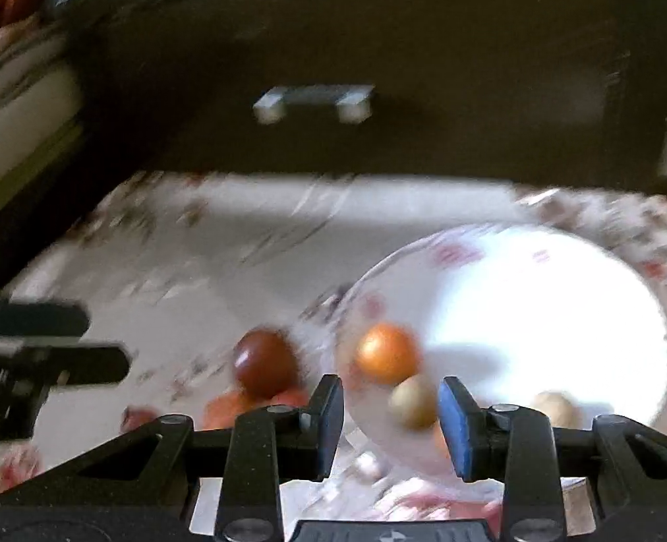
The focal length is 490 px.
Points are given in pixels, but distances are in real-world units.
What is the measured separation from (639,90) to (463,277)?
0.176 metres

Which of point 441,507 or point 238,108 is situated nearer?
point 441,507

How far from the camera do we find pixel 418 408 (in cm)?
21.7

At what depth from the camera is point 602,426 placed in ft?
0.256

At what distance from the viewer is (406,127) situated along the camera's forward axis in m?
0.348

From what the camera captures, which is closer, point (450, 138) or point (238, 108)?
point (450, 138)

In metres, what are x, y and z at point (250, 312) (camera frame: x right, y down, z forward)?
(-0.056, 0.028, 0.323)

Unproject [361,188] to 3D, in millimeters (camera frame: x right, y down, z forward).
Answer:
(22, -65, 382)

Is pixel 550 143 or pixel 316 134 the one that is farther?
pixel 316 134

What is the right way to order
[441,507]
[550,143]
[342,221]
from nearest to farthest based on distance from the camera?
[441,507] → [550,143] → [342,221]

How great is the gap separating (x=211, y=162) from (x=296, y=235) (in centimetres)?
12.8

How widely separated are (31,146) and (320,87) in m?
0.299

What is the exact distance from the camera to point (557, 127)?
303 mm

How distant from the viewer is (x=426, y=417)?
217 mm

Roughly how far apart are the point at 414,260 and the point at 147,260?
22.4 centimetres

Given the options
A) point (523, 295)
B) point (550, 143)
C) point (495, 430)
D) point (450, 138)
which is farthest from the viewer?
point (450, 138)

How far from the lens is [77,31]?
15.29 inches

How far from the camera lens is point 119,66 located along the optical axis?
401mm

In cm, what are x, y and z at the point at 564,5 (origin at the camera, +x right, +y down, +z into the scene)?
(13.9, -16.7, 24.7)

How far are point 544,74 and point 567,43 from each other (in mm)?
27

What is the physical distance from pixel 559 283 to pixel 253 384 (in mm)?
181

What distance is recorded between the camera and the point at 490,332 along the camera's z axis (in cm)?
26.1

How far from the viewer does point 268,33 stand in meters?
0.334
